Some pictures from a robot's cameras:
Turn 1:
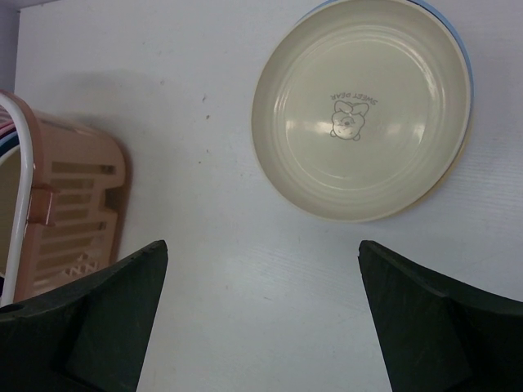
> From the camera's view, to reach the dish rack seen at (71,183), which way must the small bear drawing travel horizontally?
left
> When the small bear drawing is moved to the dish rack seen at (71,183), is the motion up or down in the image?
down
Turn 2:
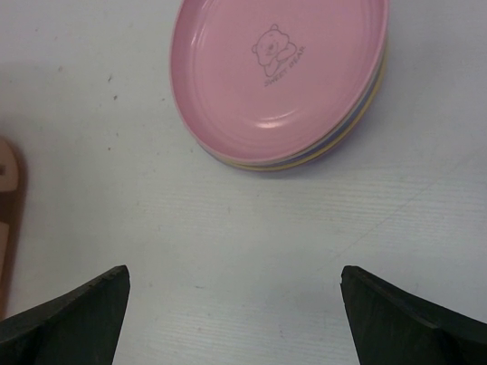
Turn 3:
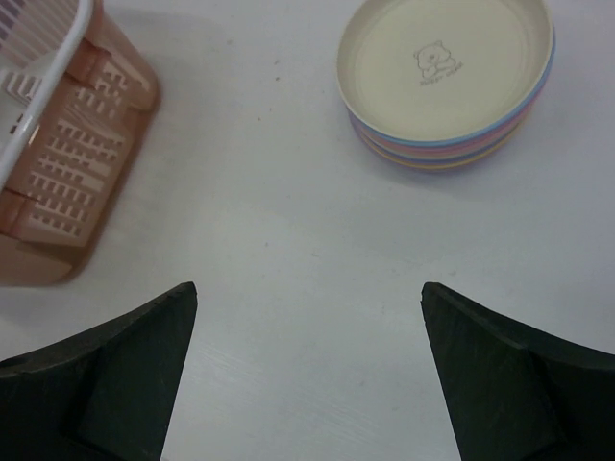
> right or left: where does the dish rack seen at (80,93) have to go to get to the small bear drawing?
right
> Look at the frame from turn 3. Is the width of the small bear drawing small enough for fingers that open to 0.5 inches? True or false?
false
